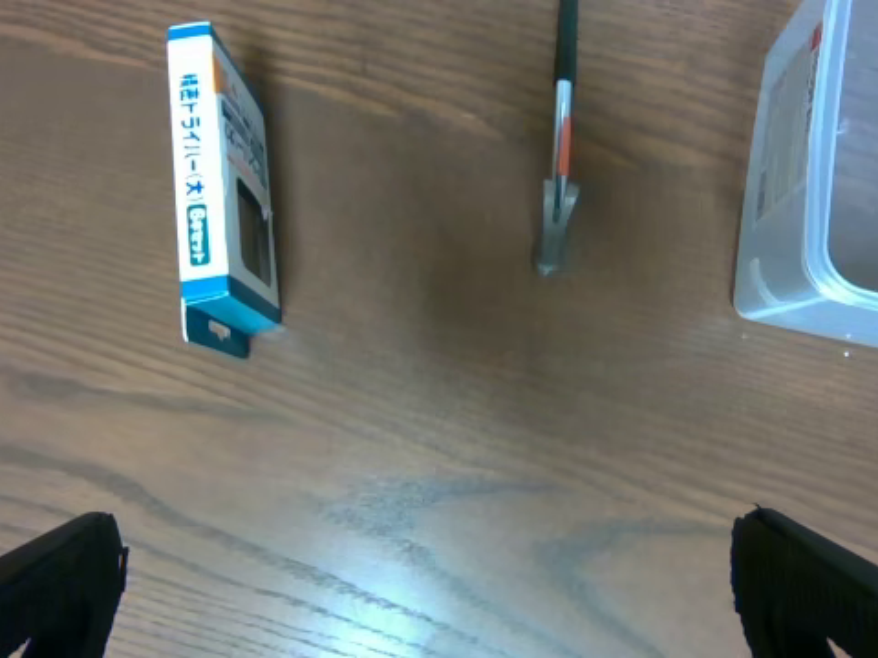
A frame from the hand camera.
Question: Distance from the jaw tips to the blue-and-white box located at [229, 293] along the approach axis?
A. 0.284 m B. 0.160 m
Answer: B. 0.160 m

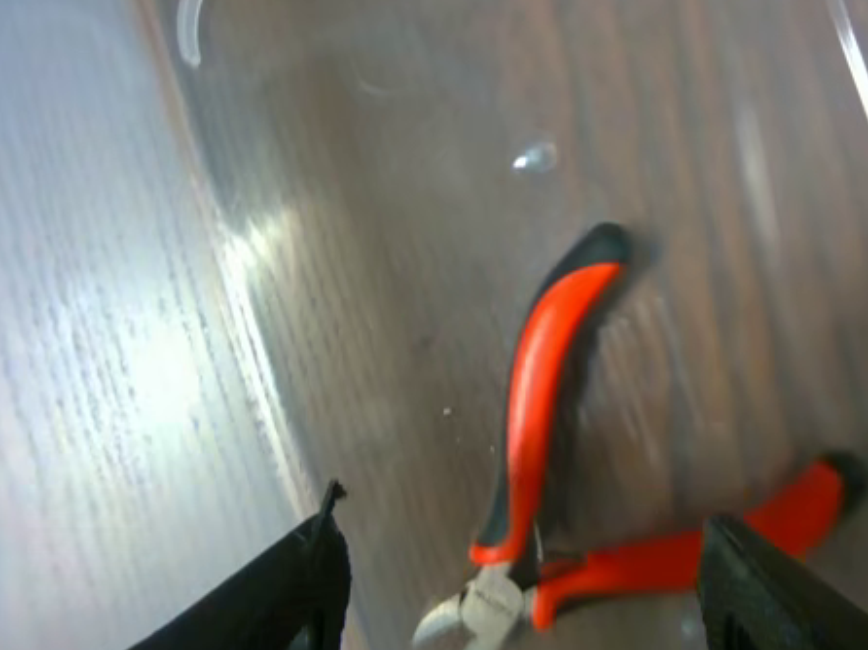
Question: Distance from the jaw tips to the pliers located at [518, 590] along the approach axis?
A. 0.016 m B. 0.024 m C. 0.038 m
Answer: C. 0.038 m

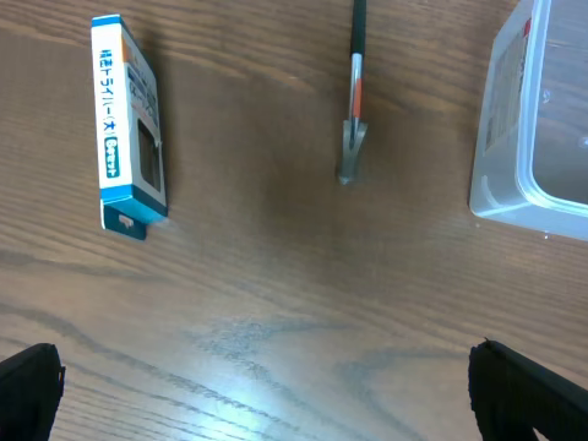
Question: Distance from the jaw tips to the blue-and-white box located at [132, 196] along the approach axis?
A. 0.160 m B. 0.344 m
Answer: A. 0.160 m

